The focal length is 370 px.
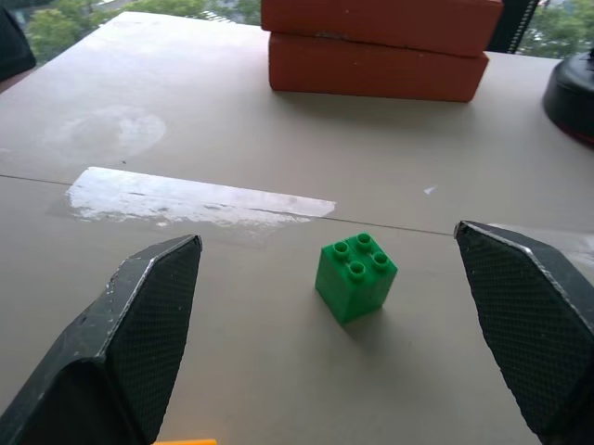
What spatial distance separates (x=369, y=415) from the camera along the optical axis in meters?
0.168

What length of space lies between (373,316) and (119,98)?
1.163 ft

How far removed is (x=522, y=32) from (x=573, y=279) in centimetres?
87.2

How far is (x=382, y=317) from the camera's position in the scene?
0.209 m

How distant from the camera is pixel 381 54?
38.5 centimetres

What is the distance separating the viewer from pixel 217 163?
0.315 metres

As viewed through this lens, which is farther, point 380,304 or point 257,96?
point 257,96

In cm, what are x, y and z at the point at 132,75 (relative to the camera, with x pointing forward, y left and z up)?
(44.0, 20.0, 17.8)

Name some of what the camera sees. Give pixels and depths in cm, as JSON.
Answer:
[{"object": "green cube", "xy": [355, 276], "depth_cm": 18.3}]

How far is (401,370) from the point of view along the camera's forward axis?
186 mm

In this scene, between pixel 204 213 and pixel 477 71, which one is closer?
pixel 204 213

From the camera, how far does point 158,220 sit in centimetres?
26.0

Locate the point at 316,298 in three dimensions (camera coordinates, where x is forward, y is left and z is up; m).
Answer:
(0.217, -0.011, -0.044)

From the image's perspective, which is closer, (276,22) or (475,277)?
(475,277)

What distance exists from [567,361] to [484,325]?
0.026 m

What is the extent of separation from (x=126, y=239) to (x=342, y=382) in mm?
165

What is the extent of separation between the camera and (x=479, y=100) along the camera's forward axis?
0.434 meters

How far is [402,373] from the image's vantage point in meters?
0.185
